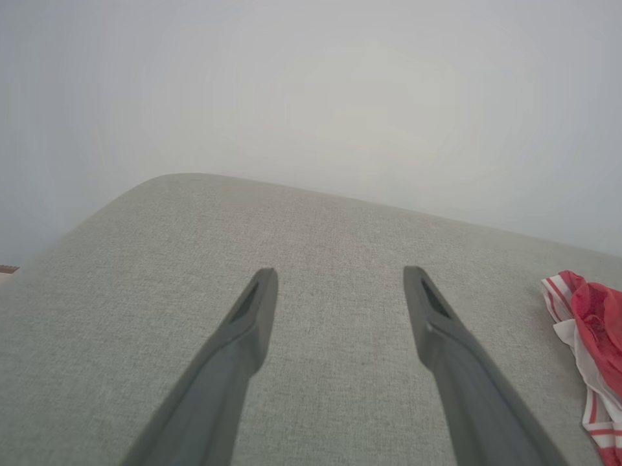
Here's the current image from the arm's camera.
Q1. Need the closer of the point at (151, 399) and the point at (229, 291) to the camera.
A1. the point at (151, 399)

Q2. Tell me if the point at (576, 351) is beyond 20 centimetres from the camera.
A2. yes

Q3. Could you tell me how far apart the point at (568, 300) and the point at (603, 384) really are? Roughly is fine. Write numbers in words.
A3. nine centimetres

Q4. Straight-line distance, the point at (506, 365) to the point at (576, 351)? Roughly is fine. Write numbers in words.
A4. seven centimetres

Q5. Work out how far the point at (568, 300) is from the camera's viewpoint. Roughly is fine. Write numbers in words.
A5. twenty-nine centimetres

